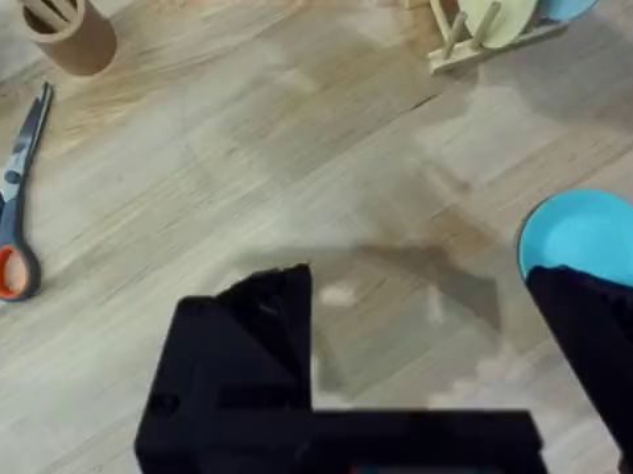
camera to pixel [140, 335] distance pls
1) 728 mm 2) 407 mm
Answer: 2
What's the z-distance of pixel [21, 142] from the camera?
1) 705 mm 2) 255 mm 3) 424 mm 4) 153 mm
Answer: 3
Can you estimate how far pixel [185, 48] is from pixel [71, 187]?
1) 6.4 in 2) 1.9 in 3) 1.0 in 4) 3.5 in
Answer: 1
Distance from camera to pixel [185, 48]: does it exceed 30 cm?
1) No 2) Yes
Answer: 2
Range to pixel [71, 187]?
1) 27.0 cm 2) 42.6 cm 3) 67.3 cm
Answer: 2
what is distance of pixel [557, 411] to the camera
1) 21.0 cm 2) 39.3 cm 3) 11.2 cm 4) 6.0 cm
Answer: 2
